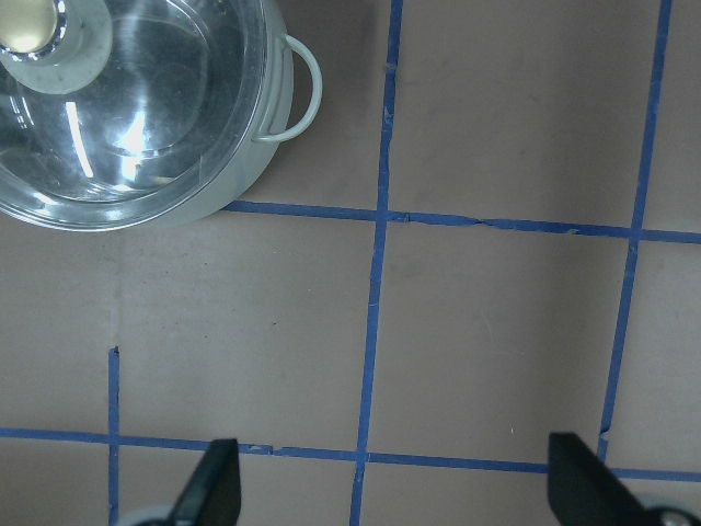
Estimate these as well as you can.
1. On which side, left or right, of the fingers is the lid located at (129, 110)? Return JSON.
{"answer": "left"}
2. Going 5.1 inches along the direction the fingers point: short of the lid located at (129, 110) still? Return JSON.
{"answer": true}
